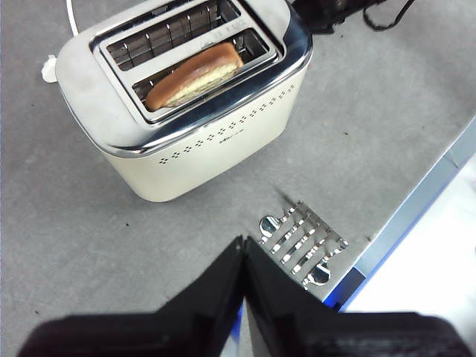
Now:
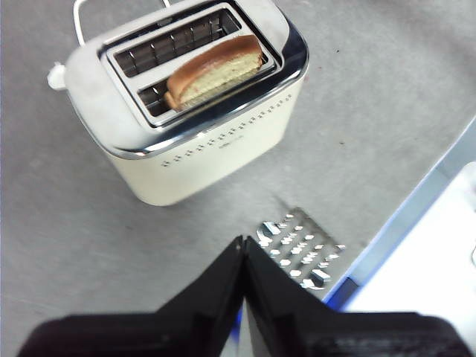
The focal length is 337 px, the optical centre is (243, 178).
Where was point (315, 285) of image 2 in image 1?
[320, 280]
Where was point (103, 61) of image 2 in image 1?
[96, 54]
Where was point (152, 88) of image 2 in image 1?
[148, 81]
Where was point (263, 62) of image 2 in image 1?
[264, 51]
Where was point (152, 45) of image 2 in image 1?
[147, 36]
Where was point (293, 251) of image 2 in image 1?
[296, 245]
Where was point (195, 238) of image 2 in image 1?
[196, 234]
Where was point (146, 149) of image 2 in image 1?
[143, 146]
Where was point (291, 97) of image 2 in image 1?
[294, 88]
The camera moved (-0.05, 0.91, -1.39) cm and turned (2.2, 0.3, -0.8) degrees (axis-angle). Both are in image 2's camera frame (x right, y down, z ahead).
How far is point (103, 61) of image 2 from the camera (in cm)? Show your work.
In image 1: (96, 54)
Lens distortion: small
Corrected for the turn = (96, 54) rotated by (-2.2, -0.3, 0.8) degrees = (98, 66)
Parallax in x = 98 − 103 = -5 px, too small to triangulate
Depth ≈ 34.5 cm
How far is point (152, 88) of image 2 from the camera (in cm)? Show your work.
In image 1: (148, 81)
Lens distortion: small
Corrected for the turn = (148, 81) rotated by (-2.2, -0.3, 0.8) degrees = (148, 93)
Parallax in y = 93 − 88 = 5 px, too small to triangulate
Depth ≈ 34.3 cm
